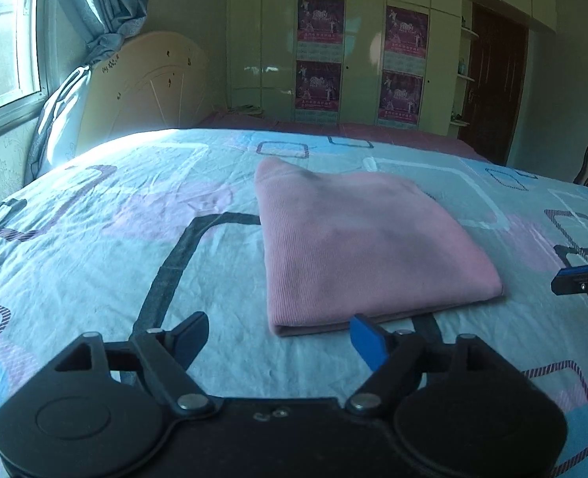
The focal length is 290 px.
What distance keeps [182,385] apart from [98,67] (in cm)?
113.9

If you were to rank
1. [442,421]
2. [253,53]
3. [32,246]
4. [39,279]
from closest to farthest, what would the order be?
[442,421] → [39,279] → [32,246] → [253,53]

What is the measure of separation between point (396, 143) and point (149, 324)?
172.6 centimetres

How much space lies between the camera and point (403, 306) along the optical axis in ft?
0.760

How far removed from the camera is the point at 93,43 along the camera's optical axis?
0.696 m

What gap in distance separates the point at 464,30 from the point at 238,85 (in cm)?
231.5

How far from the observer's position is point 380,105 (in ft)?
7.933

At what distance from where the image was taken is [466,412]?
0.050 m

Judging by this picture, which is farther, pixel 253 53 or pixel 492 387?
pixel 253 53

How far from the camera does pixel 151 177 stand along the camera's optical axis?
44.6 centimetres

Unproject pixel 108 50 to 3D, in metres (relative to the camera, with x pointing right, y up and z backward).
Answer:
(-0.660, 0.696, -0.738)

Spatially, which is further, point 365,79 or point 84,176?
point 365,79

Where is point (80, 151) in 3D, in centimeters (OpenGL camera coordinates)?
(-70.0, 29.6, -74.8)

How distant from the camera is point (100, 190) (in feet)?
1.297

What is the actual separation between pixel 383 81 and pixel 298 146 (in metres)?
2.214

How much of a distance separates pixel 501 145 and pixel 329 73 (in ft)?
7.947

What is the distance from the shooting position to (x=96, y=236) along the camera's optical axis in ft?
0.982

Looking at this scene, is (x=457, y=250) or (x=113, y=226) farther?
(x=113, y=226)

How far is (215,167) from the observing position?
500 millimetres

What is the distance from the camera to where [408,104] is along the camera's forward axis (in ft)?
7.834

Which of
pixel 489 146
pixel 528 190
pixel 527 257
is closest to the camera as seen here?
pixel 527 257

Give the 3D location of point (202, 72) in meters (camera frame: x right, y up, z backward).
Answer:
(-0.599, 1.118, -1.667)

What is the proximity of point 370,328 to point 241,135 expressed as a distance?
65.8 cm
